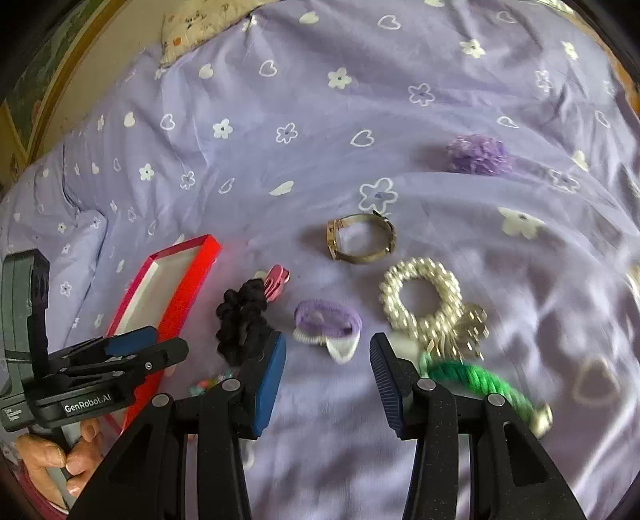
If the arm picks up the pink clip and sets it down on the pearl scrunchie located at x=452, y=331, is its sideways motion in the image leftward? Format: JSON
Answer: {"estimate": "no"}
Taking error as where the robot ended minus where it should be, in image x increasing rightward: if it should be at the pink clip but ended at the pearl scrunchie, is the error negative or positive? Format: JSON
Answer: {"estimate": "positive"}
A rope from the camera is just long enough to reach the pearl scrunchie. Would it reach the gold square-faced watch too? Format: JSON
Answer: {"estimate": "no"}
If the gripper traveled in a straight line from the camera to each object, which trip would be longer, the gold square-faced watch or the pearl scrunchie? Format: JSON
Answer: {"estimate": "the gold square-faced watch"}
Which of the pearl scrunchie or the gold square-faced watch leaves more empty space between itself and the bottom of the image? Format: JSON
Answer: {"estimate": "the gold square-faced watch"}
